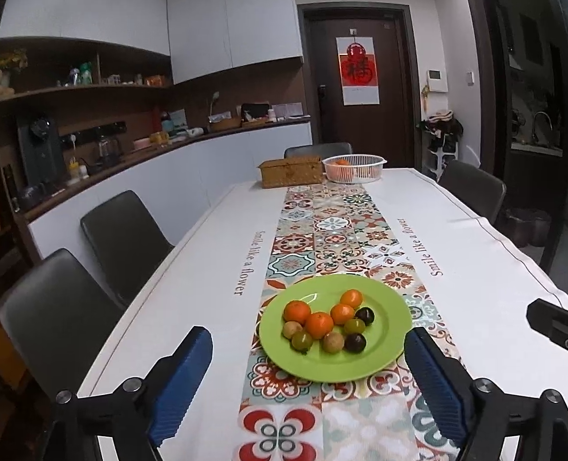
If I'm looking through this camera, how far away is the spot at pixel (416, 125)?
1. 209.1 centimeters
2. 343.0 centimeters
1.
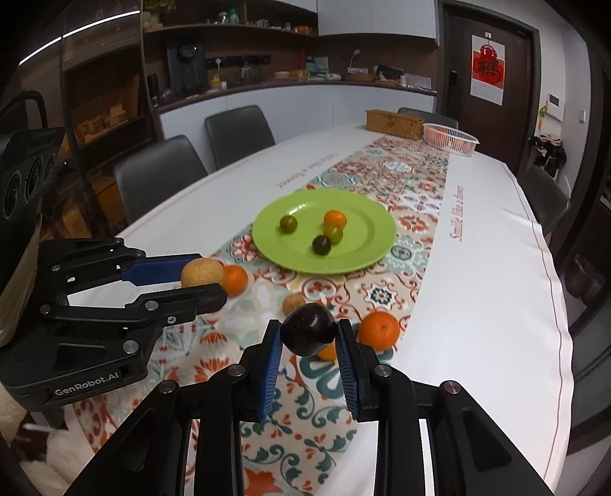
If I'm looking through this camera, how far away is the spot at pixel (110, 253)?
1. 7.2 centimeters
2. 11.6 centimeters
2.
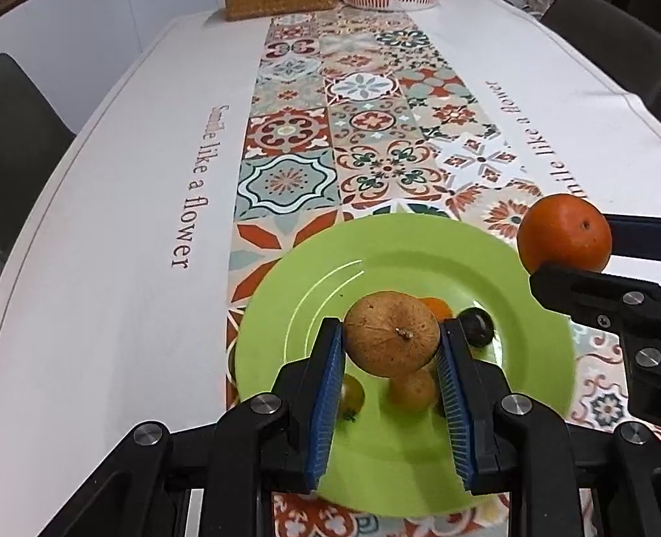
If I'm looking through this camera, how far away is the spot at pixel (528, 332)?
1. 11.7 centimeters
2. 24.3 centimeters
2.
